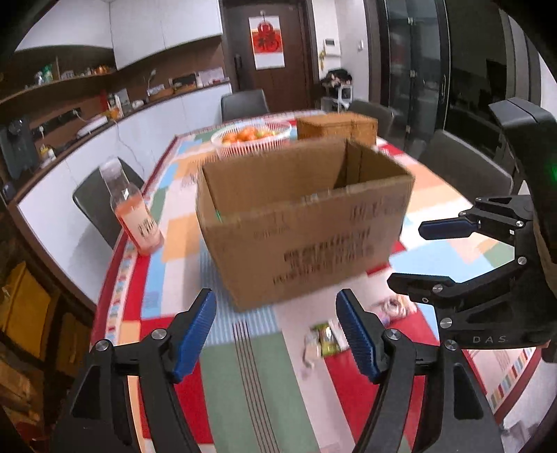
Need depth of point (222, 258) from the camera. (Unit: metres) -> 0.191 metres
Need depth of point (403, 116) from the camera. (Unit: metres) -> 1.401 metres
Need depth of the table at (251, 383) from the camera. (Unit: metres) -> 0.202 metres
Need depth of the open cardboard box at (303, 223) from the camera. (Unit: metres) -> 0.190 metres
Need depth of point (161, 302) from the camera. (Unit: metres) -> 0.289 metres
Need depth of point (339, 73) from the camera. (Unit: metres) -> 1.723 metres
